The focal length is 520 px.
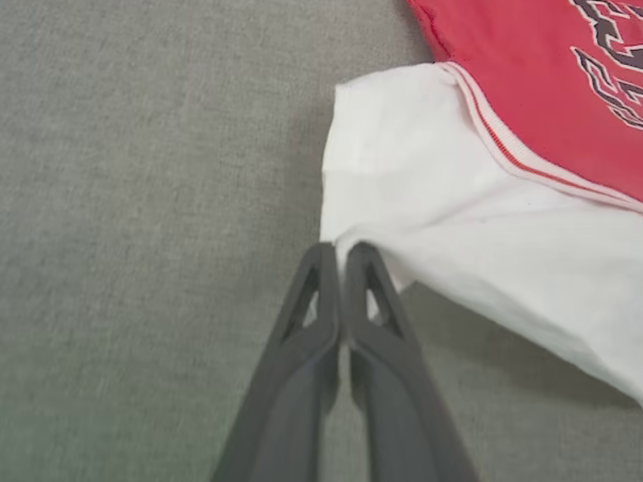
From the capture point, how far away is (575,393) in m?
0.193

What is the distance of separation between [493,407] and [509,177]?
8.2cm

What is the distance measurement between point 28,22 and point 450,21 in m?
0.191

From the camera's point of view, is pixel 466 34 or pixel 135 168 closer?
pixel 135 168

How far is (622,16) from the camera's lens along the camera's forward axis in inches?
12.62

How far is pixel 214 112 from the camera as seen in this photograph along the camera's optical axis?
0.670 ft

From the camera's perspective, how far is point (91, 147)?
186 millimetres

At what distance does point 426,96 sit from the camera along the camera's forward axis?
0.194 meters

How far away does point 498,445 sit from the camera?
0.179 meters

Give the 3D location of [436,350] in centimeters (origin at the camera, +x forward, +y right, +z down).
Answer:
(18.6, 4.1, 3.9)

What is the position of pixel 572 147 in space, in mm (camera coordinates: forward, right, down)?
(225, 113, -42)

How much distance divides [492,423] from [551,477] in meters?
0.028

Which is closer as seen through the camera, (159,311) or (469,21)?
(159,311)

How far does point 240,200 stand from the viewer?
19.1cm

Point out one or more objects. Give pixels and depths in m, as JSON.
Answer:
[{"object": "garment", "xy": [629, 154], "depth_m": 0.238}]

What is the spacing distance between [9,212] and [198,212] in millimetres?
59

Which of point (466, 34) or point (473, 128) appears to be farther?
point (466, 34)

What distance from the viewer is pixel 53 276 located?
0.166m
